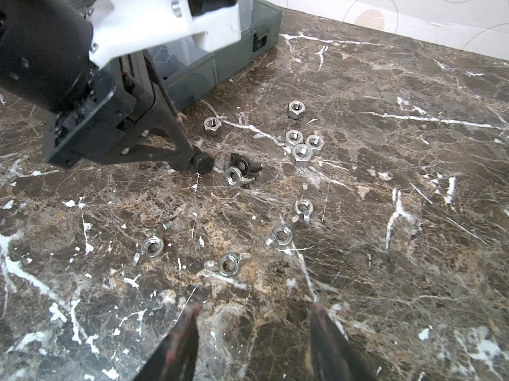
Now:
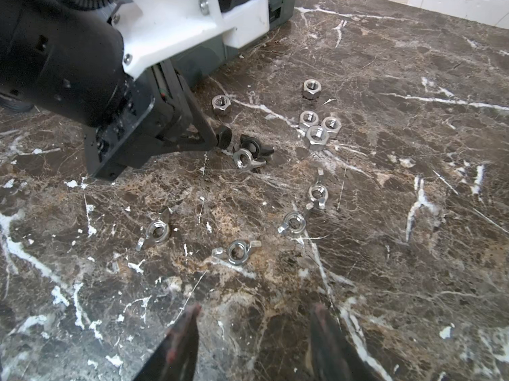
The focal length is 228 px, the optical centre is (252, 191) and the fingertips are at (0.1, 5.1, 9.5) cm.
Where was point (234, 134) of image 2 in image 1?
[224, 152]
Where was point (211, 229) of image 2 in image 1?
[203, 243]
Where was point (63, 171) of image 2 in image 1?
[61, 192]
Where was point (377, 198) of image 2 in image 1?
[358, 210]
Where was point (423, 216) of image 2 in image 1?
[401, 225]
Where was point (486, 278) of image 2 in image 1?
[460, 281]
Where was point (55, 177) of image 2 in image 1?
[54, 198]
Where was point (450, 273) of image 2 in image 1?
[427, 278]
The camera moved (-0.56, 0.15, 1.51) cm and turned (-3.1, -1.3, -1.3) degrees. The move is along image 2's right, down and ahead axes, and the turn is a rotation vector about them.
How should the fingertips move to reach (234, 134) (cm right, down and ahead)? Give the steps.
Match in image 1: (224, 152)
Lens distortion: small
Without the rotation = (224, 152) rotated by (3.1, 1.3, 1.3) degrees = (230, 139)
Parallax in y = 139 - 134 = 5 px, too small to triangulate
Estimated depth ≈ 25.8 cm
Right of the camera ≈ -2.1 cm
Down from the camera ≈ -6.1 cm
Offset = (right, down, depth) - fingertips = (-2.1, -6.1, 25.8) - (0.1, 5.1, 9.5) = (-2.2, -11.2, 16.3) cm
Between the fingers? no
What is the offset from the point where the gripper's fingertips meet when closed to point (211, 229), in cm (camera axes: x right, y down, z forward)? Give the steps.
Match in image 1: (203, 243)
Lens distortion: small
Without the rotation = (203, 243) rotated by (3.1, 1.3, 1.3) degrees = (208, 229)
Parallax in x = 208 - 211 = -3 px, too small to triangulate
Estimated depth ≈ 20.9 cm
Right of the camera ≈ -3.8 cm
Down from the camera ≈ 3.3 cm
Offset = (right, down, depth) - fingertips = (-3.8, 3.3, 20.9) - (0.1, 5.1, 9.5) = (-3.9, -1.8, 11.4) cm
Between the fingers? no
